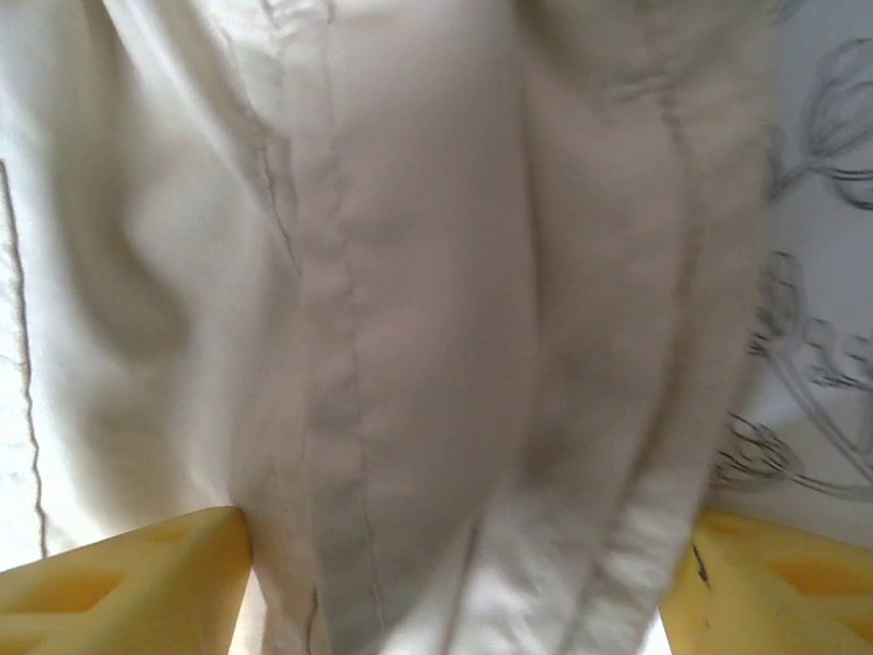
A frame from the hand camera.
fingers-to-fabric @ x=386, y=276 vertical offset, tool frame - Up: 1.7 in
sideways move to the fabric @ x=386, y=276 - Left: 0.4 in
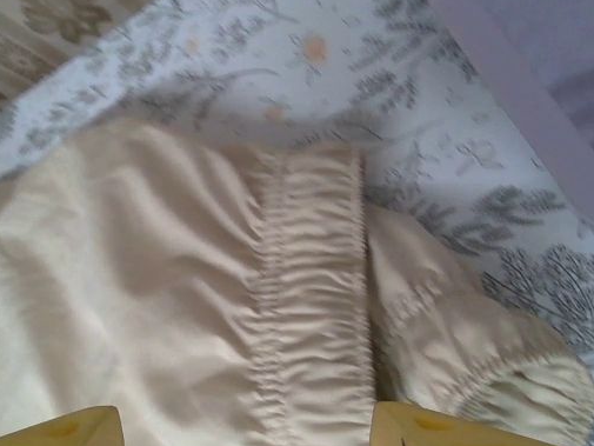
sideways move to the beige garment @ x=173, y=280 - Left: 1.2 in
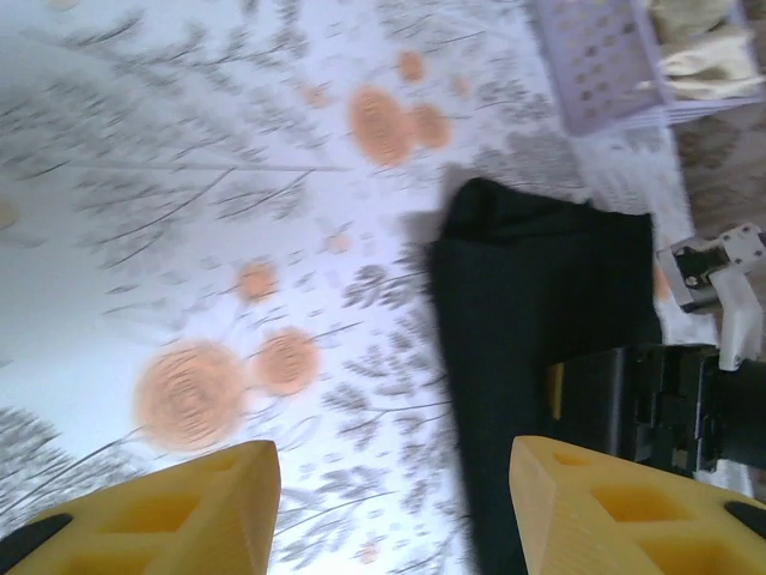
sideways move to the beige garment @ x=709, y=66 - Right: 10.3 in
